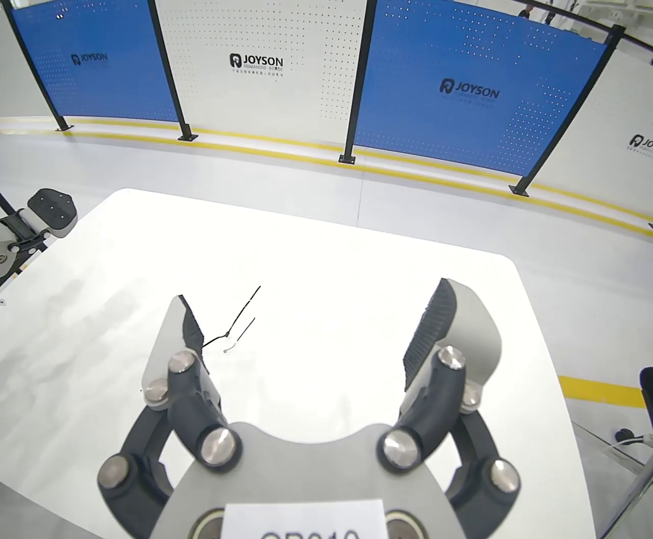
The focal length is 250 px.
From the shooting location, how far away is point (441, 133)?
180.3 centimetres

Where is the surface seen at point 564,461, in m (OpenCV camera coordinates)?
(0.333, 0.263, 0.289)

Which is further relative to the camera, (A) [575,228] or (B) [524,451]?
(A) [575,228]

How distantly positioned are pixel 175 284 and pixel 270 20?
182.7cm

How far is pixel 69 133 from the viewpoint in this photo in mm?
2053

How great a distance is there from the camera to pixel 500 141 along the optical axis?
1.75m

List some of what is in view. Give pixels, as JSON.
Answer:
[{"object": "zip tie", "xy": [246, 330]}]

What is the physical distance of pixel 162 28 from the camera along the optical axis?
150.0 cm

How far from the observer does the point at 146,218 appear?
1.788 feet

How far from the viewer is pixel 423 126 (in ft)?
5.87

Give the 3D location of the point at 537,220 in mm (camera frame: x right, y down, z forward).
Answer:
(1639, -337, 1730)

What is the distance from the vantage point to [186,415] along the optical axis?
66mm

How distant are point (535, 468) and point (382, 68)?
2.03 metres

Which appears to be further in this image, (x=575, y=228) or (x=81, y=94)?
(x=81, y=94)

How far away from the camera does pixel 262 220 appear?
0.57 m

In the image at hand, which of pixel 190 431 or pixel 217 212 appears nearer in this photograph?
pixel 190 431

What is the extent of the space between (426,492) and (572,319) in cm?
173.0

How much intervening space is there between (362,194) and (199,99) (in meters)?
1.45
